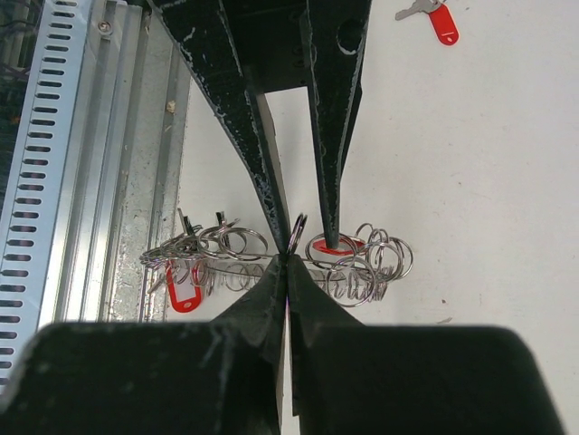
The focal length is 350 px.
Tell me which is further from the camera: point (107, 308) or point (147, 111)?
point (147, 111)

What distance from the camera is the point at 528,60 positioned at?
1.208 feet

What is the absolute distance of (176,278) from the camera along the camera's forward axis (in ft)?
0.896

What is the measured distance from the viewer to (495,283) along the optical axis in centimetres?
31.6

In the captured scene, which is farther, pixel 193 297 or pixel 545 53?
pixel 545 53

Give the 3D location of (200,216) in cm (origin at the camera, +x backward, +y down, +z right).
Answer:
(-28.5, -0.3, -7.3)

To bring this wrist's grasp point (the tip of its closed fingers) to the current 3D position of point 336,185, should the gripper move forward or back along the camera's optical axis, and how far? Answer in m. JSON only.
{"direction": "back", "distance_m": 0.020}

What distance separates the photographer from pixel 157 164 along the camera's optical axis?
0.291m

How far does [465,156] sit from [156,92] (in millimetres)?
289

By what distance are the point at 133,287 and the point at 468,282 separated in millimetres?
283

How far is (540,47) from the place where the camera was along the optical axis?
0.374 m

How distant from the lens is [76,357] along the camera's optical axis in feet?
0.105

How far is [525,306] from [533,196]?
107 millimetres

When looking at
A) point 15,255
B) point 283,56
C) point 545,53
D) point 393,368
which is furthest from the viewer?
point 545,53

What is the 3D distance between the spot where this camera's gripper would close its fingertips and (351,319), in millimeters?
70

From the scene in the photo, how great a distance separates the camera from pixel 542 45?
37.5cm

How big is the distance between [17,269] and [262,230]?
186 mm

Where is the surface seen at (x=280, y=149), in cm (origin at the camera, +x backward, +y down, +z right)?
(-30.6, -6.1, -0.9)

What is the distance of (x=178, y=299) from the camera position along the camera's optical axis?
0.888 feet

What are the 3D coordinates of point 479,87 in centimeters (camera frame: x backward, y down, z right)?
(-35.2, -13.4, 19.0)

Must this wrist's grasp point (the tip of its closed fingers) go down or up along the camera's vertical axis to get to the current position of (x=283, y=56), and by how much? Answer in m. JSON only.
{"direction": "up", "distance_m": 0.084}

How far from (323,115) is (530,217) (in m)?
0.311

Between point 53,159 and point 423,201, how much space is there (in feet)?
1.032

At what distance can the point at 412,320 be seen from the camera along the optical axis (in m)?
0.298

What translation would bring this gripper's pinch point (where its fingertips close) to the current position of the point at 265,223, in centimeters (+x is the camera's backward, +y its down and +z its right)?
(-14.3, -1.5, -2.0)

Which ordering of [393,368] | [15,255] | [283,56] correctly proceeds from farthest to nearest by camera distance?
[15,255] > [283,56] > [393,368]

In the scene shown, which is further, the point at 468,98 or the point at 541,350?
the point at 468,98
